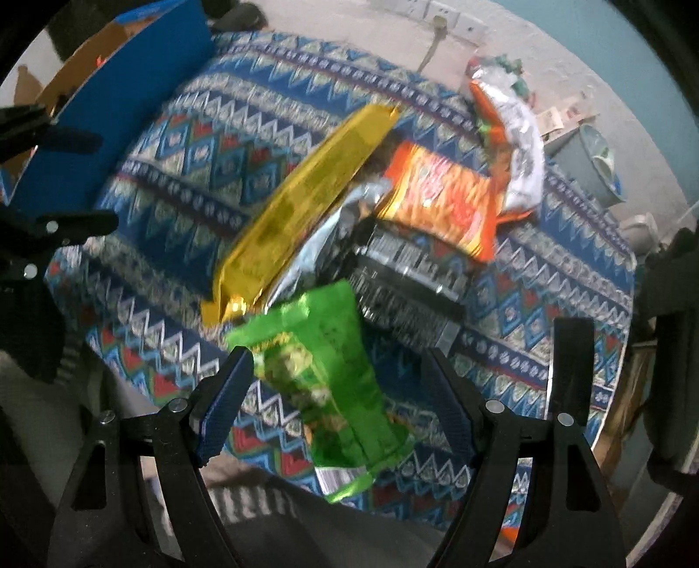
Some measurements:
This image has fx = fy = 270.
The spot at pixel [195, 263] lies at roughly 19.6cm from the camera.
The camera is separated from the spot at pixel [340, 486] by 13.6cm.
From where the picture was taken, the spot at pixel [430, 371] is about 9.9cm away.
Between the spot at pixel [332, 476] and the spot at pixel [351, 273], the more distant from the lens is the spot at pixel [351, 273].
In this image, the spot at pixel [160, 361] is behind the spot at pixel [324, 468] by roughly 2.7cm.
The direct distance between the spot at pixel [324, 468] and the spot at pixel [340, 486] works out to 1.7cm.
